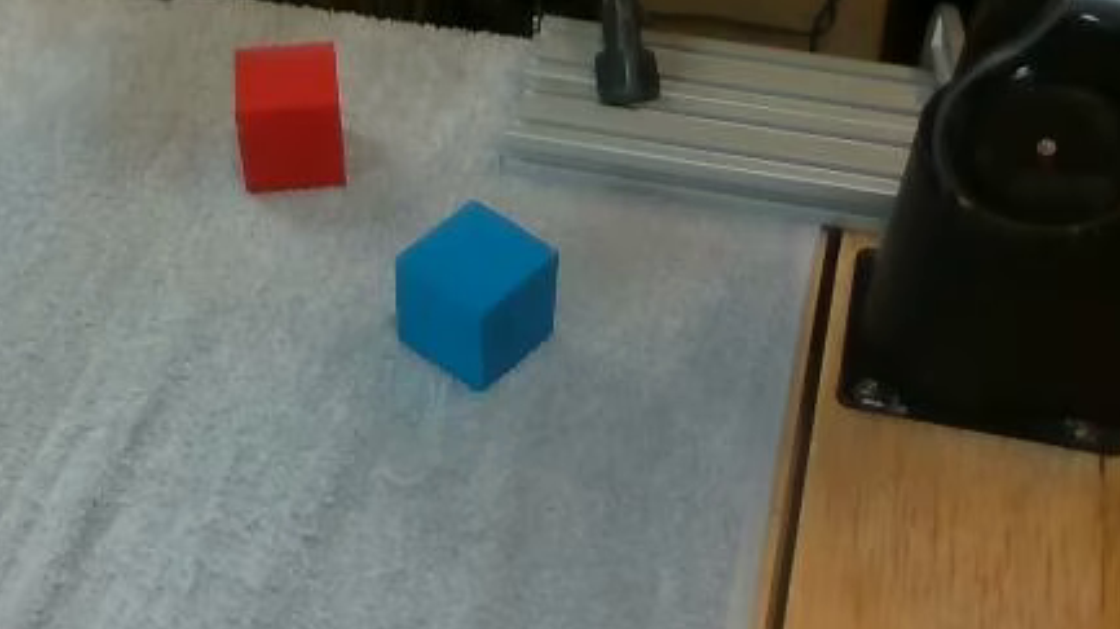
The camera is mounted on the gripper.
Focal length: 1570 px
Operator: Suppose a light puff of air blows the red cube at (288, 107) slightly toward the camera's right. Do the red cube at (288, 107) and the blue cube at (477, 280) end up closer together or further apart?
Robot: Closer together
Operator: To drag a selection box from the center of the blue cube at (477, 280) to the center of the red cube at (288, 107) in top-origin pixel coordinates, would the y displacement be positive or negative?
Robot: Negative
Operator: If the blue cube at (477, 280) were in the middle of the frame, which direction, right or left, would the camera turn to put the red cube at (288, 107) there instead?
Robot: Left
